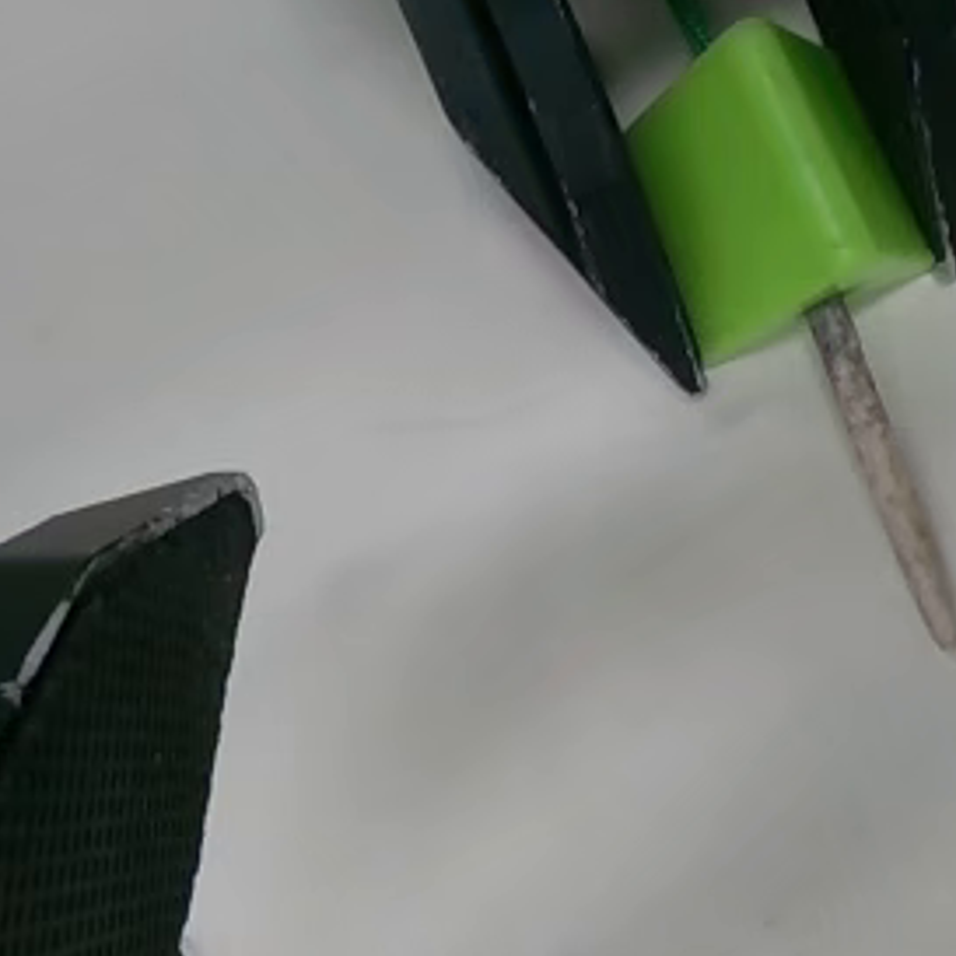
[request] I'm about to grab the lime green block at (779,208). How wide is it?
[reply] Approximately 2.6 centimetres.
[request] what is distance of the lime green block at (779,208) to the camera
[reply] Approximately 14.8 centimetres.
